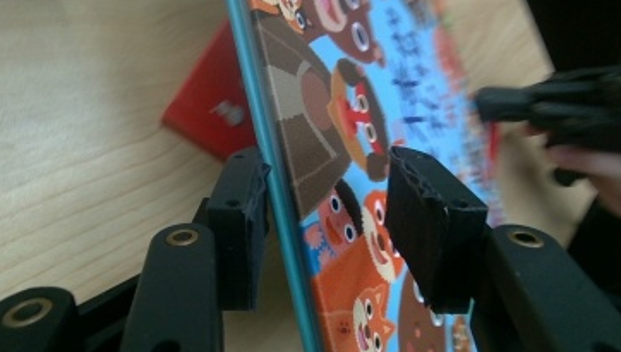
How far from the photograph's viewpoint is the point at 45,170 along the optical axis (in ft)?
0.451

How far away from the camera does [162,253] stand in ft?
0.216

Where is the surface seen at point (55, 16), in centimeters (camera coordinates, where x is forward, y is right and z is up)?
(15.0, -10.7, 6.7)

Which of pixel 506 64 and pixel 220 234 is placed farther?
pixel 506 64

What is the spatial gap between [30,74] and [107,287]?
89mm

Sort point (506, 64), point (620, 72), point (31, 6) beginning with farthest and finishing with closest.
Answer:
point (506, 64) → point (620, 72) → point (31, 6)

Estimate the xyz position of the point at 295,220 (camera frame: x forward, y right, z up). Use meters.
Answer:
(0.101, -0.004, -0.012)

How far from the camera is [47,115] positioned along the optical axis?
0.141m

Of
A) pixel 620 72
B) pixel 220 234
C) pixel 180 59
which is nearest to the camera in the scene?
pixel 220 234

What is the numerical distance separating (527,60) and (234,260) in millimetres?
477

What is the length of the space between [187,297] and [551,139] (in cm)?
32.6

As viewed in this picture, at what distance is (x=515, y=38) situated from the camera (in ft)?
1.421

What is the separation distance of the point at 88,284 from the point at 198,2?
0.146 m

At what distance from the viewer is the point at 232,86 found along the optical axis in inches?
7.22

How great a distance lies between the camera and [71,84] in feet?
0.487

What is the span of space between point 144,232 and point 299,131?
3.43 inches

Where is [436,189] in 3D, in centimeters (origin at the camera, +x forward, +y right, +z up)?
(8.3, 2.7, -0.3)

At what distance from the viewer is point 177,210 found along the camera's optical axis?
165 millimetres

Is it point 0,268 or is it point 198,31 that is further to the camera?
point 198,31

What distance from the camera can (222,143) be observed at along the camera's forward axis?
0.571ft

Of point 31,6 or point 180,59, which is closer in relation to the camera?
point 31,6

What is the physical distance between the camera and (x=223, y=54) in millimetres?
185

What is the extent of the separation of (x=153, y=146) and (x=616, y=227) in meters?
0.445
